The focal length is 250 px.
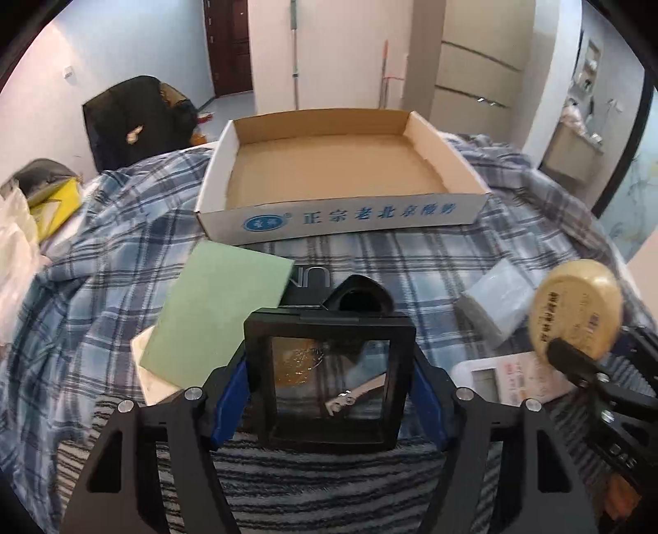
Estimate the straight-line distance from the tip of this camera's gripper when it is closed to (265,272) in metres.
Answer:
0.056

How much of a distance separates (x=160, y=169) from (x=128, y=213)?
0.079 metres

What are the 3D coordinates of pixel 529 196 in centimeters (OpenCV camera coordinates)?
(27.2, -11.0, 24.9)

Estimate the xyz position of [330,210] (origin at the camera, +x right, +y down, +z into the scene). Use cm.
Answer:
(0.1, -4.7, 17.1)

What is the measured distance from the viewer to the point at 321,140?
0.282 meters

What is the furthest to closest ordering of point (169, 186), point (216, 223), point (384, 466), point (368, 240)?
point (169, 186)
point (368, 240)
point (216, 223)
point (384, 466)

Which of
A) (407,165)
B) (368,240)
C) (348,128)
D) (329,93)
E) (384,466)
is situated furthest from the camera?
(329,93)

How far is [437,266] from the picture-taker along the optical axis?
0.190m

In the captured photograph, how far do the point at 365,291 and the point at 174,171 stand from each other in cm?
26.1

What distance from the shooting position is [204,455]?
0.049 meters

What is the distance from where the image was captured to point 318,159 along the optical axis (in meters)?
0.259

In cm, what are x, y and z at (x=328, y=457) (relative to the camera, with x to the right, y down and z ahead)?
(0.0, 8.8, 10.1)

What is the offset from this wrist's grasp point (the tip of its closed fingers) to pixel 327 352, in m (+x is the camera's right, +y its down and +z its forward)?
(-0.001, 0.010, 0.017)

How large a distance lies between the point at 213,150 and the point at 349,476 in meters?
0.359

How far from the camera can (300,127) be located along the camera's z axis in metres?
0.275

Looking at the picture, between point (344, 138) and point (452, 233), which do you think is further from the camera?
point (344, 138)

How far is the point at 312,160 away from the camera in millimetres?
258

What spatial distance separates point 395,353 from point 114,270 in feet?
0.749

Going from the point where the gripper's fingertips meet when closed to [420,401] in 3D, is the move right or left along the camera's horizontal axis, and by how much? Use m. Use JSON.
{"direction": "right", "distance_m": 0.035}

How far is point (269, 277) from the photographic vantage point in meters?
0.146

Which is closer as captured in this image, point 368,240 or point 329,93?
point 368,240

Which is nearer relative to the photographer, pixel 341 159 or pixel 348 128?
pixel 341 159

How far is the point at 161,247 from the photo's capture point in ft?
0.647

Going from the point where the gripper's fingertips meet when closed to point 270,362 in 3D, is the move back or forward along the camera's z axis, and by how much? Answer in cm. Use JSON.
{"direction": "back", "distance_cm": 2.9}

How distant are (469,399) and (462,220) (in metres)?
0.181

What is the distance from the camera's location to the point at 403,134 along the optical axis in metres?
0.299

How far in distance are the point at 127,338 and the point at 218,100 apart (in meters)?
4.294
